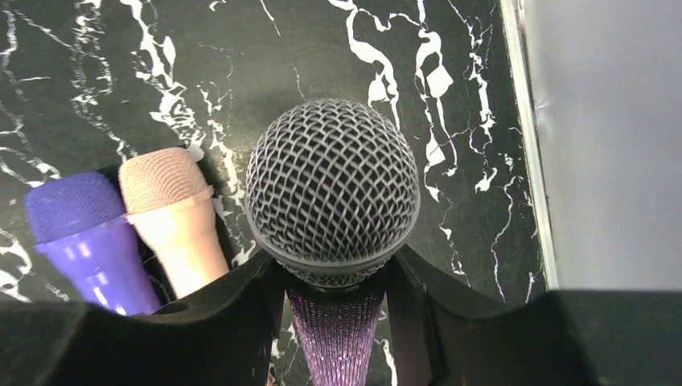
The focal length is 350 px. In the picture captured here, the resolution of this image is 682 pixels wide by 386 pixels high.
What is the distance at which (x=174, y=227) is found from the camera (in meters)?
0.20

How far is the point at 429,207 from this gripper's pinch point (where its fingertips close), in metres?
0.14

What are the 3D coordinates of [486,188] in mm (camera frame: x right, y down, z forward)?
(113, -6, 271)

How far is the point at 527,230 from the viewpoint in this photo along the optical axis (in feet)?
0.93

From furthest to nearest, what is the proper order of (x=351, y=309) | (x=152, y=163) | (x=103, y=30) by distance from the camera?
(x=103, y=30) > (x=152, y=163) > (x=351, y=309)

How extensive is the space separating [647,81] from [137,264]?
0.33 metres

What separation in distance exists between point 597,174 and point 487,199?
0.274ft

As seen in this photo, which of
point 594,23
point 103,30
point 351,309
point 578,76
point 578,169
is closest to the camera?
point 351,309

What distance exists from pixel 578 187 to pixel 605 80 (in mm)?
86

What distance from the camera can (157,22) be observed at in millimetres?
216

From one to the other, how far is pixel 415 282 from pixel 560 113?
26.0cm

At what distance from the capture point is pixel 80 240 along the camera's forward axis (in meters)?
0.19

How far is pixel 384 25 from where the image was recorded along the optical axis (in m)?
0.24

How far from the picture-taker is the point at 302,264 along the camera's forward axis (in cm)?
9.1

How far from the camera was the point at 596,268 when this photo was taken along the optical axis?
289 mm

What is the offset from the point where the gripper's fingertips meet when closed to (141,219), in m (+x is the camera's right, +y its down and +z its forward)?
(-0.108, -0.007, 0.041)

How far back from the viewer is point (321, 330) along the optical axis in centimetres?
12.7

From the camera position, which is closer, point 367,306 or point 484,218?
point 367,306

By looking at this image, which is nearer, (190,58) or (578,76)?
(190,58)

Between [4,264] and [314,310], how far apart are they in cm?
23.6

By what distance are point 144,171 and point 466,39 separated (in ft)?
0.75

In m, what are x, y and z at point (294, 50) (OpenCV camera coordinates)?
(-0.031, -0.097, 0.231)

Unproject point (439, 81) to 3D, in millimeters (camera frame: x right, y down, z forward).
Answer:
(70, -83, 250)

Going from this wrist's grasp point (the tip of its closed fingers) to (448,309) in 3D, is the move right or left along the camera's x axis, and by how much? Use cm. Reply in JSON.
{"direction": "right", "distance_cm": 2.3}

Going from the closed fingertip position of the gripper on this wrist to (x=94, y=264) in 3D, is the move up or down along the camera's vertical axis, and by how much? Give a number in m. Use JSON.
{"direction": "down", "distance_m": 0.020}

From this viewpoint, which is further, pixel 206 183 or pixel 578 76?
pixel 578 76

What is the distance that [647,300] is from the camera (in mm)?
33
